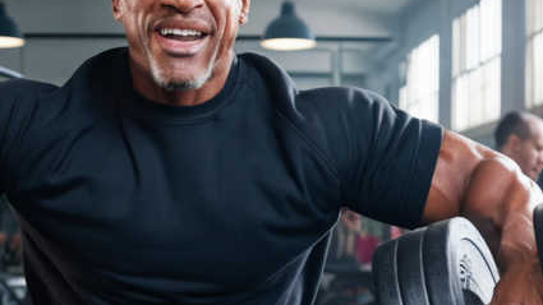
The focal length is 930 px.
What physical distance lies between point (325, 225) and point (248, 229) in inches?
4.9

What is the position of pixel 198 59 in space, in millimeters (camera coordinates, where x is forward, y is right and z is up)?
(1159, -91, 115)

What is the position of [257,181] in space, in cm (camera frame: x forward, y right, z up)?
(116, -2, -4)

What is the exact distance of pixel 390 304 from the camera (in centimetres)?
111

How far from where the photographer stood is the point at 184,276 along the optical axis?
1.12 metres

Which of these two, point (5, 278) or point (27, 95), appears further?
point (5, 278)

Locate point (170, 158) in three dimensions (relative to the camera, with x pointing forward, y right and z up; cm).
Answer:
(115, -13, -1)

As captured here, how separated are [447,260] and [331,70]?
10.6 m

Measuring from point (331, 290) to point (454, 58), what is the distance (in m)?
4.36

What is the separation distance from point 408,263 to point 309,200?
0.15 meters

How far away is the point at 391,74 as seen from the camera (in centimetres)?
1113

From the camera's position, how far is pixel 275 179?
1.17m

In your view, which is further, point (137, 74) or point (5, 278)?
point (5, 278)

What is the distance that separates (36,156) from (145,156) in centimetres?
14

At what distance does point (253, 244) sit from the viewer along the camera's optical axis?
3.75 feet

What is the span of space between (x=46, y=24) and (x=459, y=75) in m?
4.56

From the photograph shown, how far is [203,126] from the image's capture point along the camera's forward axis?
1185 mm

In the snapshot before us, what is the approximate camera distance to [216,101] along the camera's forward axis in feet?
3.96

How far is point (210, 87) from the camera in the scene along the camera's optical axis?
1205 millimetres

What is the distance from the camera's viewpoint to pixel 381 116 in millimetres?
1232

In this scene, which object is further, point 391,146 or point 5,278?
point 5,278
